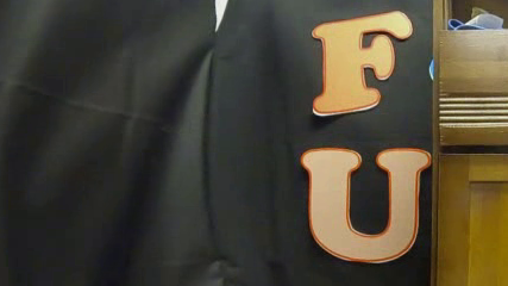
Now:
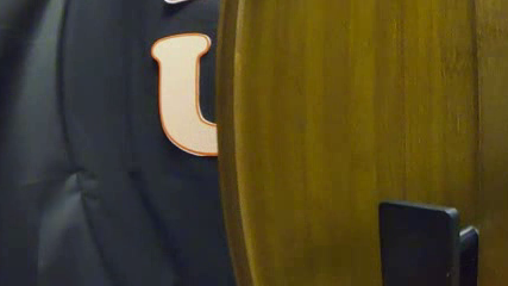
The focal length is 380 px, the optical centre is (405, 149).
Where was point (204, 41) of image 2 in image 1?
[356, 159]
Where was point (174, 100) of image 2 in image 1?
[324, 208]
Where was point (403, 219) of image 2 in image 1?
moved
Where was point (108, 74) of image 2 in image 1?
[254, 172]
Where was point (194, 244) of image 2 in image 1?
out of view
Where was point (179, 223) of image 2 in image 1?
out of view
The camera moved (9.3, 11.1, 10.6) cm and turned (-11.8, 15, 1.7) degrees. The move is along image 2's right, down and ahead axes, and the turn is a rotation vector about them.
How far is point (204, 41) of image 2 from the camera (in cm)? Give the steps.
In image 1: (356, 159)
Lens distortion: too large to triangulate
Estimated depth ≈ 73.1 cm
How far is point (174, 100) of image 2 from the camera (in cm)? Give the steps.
In image 1: (324, 208)
Lens distortion: too large to triangulate
Estimated depth ≈ 74.0 cm
